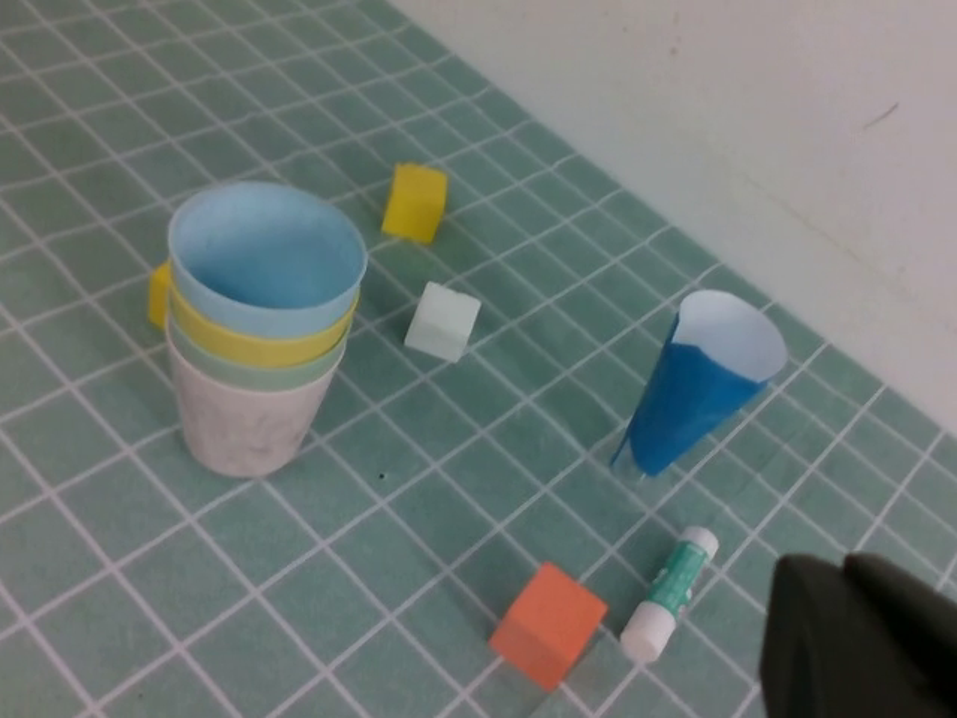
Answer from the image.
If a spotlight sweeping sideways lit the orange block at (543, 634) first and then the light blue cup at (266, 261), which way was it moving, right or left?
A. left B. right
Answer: A
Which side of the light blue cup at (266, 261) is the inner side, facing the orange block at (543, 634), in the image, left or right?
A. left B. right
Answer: B
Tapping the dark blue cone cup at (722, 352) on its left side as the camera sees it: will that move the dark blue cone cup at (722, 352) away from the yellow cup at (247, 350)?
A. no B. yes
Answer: B
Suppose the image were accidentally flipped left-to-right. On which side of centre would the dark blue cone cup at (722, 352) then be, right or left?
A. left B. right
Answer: A
